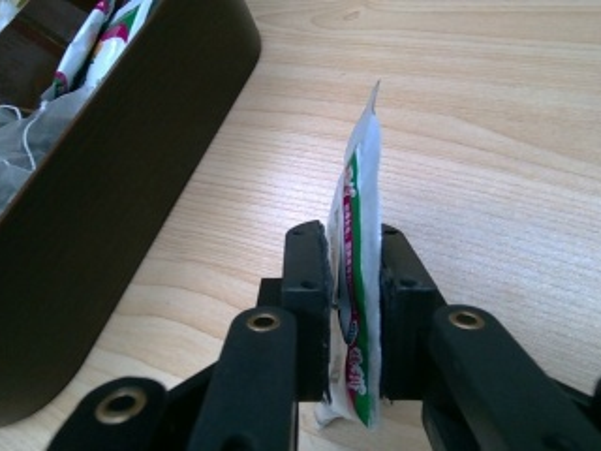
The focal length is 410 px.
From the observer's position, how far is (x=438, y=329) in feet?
0.219

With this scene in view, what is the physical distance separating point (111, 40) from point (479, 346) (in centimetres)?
21.2

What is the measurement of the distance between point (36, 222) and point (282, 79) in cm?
13.6

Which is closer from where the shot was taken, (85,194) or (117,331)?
(85,194)

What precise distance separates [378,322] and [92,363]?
147 mm

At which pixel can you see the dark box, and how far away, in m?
(124, 188), 0.171 m

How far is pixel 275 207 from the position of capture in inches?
7.16

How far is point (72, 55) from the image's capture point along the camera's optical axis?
0.666ft

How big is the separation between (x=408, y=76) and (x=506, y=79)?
0.043m

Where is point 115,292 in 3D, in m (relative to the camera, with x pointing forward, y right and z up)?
(0.180, -0.081, -0.029)

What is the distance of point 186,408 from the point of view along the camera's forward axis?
0.204 ft

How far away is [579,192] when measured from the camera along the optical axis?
14.4 cm

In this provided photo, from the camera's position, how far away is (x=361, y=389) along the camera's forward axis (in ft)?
0.262

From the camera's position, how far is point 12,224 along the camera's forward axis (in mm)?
134

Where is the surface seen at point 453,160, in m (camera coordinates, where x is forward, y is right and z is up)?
(0.166, 0.063, 0.026)

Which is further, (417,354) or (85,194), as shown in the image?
(85,194)

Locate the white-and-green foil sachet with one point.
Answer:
[357,254]

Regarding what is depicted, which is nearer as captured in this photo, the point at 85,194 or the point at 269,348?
the point at 269,348

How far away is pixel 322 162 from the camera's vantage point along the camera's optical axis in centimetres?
18.5
